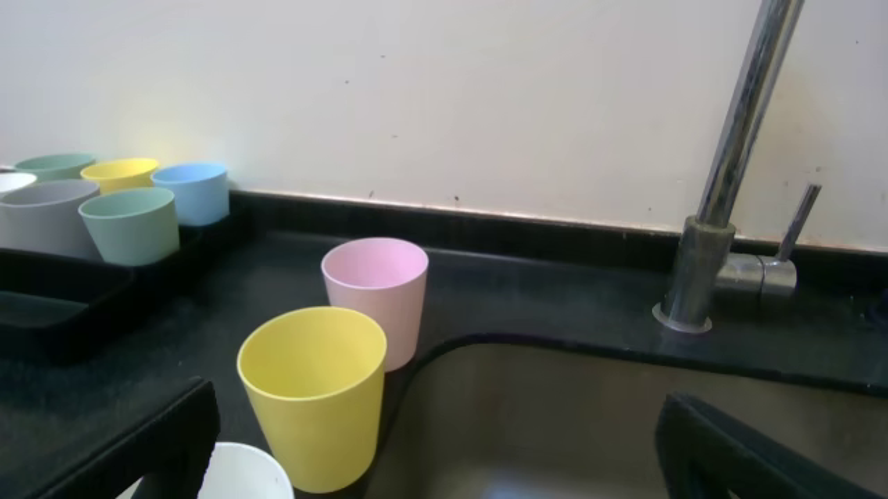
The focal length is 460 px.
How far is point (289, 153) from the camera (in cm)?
51.2
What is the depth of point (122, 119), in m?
0.539
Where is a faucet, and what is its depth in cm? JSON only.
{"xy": [711, 269], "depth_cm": 35.6}
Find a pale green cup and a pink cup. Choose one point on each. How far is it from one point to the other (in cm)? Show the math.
Pale green cup: at (131, 222), depth ≈ 38.6 cm
Pink cup: at (375, 268), depth ≈ 35.1 cm
Gap in the image plane ≈ 21.8 cm
Depth gap = 38.6 - 35.1 = 3.5 cm
Total distance = sqrt(gap in the image plane^2 + depth gap^2) = sqrt(21.8^2 + 3.5^2) = 22.1 cm
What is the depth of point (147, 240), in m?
0.402
